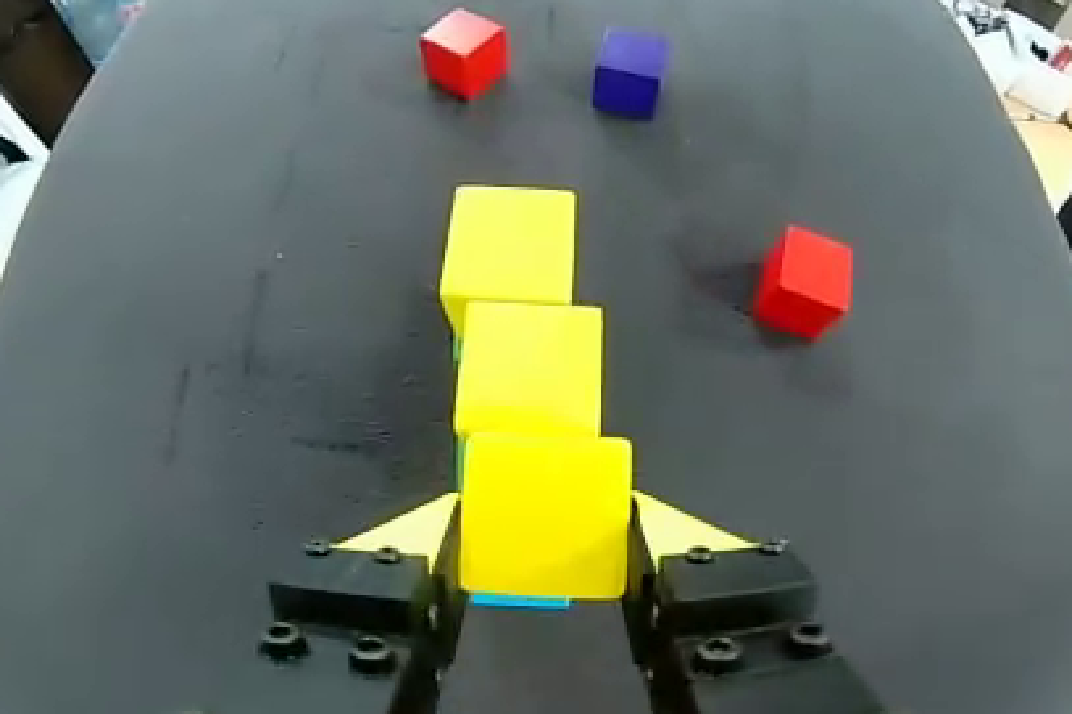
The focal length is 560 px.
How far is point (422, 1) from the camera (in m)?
0.308
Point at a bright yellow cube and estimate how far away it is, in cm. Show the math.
Position in the image: (530, 364)
Edges: (459, 367), (601, 373)
Size in pixels = sqrt((601 - 459)**2 + (373 - 367)**2) = 142 px
True size ~ 3.1 cm
Distance = focal length * true size / size in pixels = 560 * 3.1 / 142 = 12.2 cm
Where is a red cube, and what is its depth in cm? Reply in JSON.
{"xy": [467, 48], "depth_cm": 24.4}
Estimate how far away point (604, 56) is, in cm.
24.4
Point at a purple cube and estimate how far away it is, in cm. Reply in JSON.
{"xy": [630, 56], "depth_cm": 24.4}
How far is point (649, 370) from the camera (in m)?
0.212
